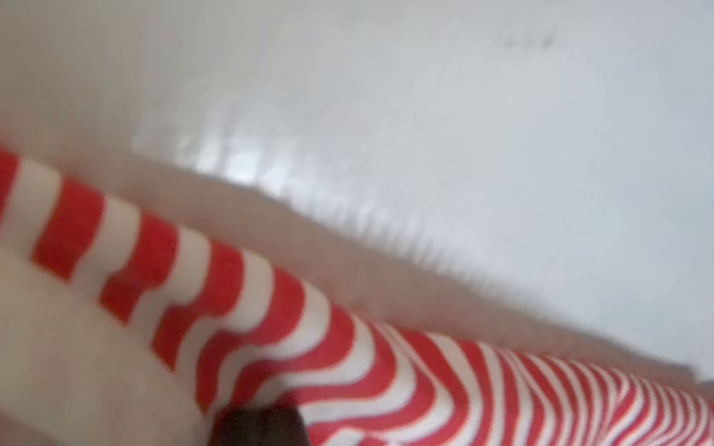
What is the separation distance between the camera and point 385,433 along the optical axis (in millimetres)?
123

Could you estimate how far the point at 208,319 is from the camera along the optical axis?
8.5 centimetres

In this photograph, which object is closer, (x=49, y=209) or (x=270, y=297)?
(x=49, y=209)

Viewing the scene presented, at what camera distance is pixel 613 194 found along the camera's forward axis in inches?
4.53

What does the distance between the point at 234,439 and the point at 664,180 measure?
0.294 feet

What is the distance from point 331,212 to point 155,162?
0.030 metres

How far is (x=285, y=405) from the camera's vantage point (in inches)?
4.03

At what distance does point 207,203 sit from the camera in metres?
0.078

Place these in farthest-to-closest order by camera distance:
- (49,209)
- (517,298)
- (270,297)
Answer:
(517,298)
(270,297)
(49,209)

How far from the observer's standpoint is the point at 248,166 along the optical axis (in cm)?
7.7

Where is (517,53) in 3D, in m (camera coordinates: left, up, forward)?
(-0.021, 0.022, 0.080)

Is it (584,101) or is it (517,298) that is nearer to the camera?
(584,101)

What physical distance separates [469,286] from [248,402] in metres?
0.047

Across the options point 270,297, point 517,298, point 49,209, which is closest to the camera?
point 49,209

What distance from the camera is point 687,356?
196 mm

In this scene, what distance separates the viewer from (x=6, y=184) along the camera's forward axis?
6.1 cm

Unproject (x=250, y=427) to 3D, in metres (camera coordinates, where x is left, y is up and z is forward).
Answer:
(0.017, -0.028, 0.092)

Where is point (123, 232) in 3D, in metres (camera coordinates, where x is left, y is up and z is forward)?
(0.030, -0.001, 0.071)

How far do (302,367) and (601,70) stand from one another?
0.208 feet

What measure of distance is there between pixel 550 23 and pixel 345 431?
0.078 metres

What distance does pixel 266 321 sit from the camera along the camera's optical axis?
0.294 feet

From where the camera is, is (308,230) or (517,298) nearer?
(308,230)
